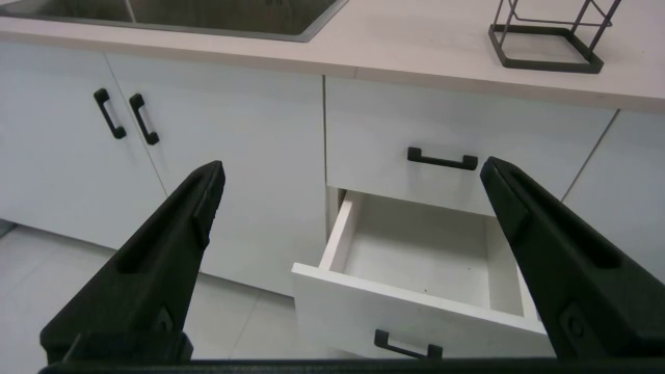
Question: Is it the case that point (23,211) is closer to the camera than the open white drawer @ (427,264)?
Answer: No

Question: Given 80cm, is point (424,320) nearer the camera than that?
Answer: Yes

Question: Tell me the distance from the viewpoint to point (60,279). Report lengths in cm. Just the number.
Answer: 103.0

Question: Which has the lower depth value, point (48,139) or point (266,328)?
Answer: point (48,139)

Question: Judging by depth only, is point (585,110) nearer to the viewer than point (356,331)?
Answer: Yes

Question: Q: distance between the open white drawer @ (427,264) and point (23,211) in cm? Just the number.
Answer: 115.0

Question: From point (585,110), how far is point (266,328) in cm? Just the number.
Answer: 84.9

